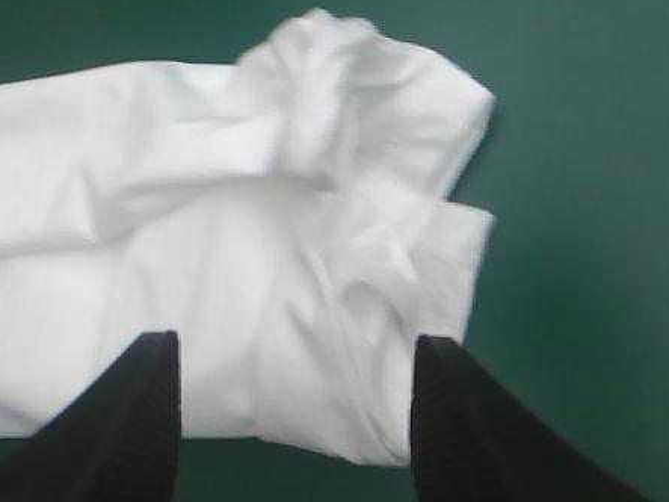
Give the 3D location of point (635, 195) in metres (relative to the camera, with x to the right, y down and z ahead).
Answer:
(0.104, -0.020, 0.267)

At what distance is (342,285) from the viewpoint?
0.295 meters

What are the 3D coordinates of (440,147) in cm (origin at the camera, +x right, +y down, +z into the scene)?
(3.9, -3.8, 27.4)

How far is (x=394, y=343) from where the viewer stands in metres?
0.291

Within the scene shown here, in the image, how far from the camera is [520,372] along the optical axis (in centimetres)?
27.8

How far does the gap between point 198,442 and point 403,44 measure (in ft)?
0.592

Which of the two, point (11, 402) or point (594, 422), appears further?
point (11, 402)

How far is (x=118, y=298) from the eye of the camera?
1.060 feet

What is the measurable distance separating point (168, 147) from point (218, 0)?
67 mm

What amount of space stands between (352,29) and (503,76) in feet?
0.221

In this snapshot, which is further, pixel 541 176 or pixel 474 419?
pixel 541 176

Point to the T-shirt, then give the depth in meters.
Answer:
(106,210), 0.326 meters

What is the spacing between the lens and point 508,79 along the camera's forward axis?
0.919 ft

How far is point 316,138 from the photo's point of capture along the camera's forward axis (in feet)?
0.758

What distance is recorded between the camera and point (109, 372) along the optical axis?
0.334 ft

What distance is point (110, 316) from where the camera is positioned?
32.4cm

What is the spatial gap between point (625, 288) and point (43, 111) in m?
0.256

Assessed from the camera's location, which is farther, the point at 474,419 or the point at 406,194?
the point at 406,194
